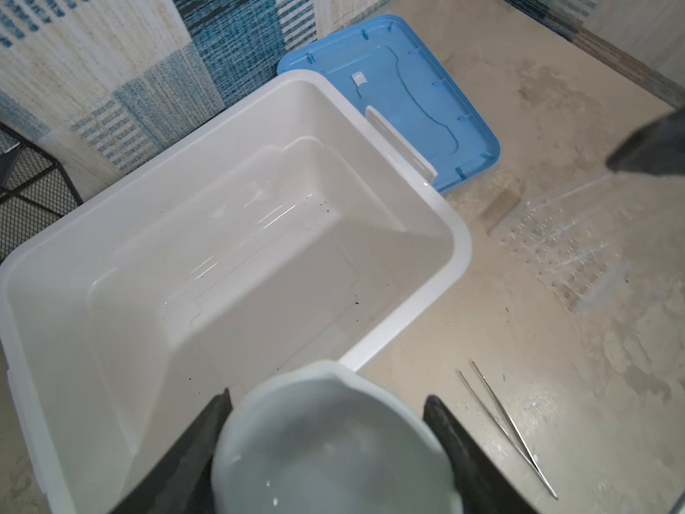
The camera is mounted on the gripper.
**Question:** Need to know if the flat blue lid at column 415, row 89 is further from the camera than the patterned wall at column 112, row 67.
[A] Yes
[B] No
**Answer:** A

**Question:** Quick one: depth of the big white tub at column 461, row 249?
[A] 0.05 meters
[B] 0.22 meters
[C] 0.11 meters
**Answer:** B

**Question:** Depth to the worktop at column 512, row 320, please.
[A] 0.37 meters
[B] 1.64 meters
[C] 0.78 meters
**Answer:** A

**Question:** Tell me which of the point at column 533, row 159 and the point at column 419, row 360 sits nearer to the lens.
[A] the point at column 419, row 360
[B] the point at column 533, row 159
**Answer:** A

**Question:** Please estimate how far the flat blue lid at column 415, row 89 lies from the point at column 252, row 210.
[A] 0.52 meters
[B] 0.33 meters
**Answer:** B

